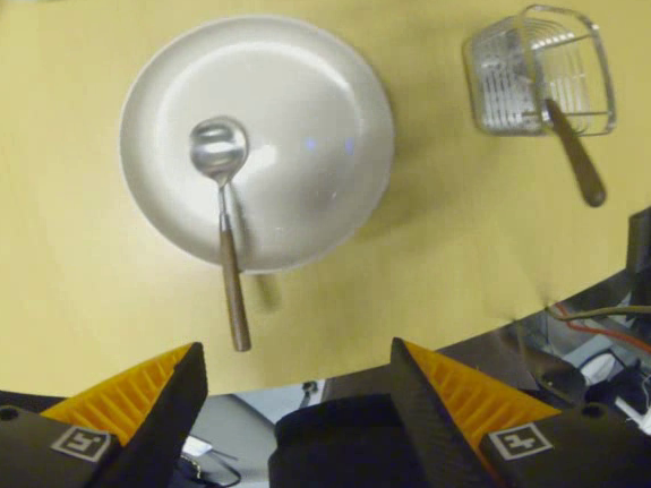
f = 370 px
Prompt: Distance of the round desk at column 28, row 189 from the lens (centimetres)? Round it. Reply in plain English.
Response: The round desk at column 28, row 189 sits 27 centimetres from the camera.

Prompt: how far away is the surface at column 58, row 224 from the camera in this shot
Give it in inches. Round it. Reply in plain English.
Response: In this image, the depth of the surface at column 58, row 224 is roughly 11 inches.

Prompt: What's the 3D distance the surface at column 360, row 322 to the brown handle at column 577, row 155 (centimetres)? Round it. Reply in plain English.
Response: Going straight from the surface at column 360, row 322 to the brown handle at column 577, row 155 covers 24 centimetres.

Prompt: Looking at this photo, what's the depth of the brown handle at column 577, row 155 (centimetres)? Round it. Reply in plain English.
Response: From the viewpoint of this photo, the brown handle at column 577, row 155 is 17 centimetres away.

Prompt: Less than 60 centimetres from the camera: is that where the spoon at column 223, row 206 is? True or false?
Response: true

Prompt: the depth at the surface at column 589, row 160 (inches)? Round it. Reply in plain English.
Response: The camera is separated from the surface at column 589, row 160 by 6 inches.

